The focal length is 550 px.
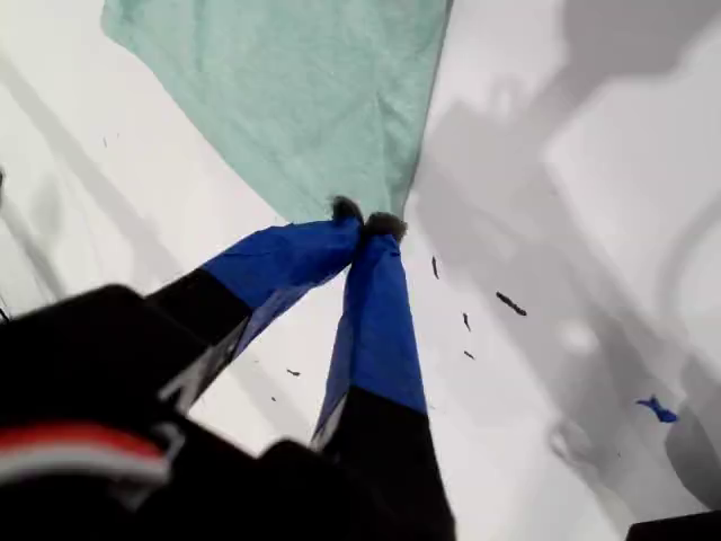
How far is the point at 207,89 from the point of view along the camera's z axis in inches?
13.31

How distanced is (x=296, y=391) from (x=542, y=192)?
0.197 metres

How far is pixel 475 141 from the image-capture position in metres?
0.253

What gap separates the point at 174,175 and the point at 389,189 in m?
0.176

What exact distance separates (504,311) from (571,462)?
0.076 meters

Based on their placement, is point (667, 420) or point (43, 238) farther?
point (43, 238)

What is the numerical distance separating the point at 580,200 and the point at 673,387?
3.37 inches

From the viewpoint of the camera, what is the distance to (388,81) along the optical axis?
0.885ft

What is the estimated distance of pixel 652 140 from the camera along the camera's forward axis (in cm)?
21.5

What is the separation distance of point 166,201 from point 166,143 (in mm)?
40

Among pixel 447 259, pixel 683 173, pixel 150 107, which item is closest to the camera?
pixel 683 173

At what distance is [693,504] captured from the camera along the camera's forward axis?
0.768 feet

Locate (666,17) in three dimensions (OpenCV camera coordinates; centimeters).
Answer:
(11.4, -9.4, 20.5)

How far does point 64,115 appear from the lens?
1.477 ft

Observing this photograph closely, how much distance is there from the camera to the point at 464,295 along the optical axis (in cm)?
27.1

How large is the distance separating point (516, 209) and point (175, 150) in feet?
0.779

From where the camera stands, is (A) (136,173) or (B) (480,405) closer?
(B) (480,405)

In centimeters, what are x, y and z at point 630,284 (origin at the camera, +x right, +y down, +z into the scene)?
(11.3, 0.5, 23.0)

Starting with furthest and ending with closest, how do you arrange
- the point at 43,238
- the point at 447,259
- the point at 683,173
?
the point at 43,238
the point at 447,259
the point at 683,173

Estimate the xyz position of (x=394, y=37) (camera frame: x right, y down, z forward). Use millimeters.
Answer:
(18, -110, 260)

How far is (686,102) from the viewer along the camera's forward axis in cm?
20.7

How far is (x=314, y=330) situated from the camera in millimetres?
331

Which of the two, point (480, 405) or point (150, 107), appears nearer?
point (480, 405)
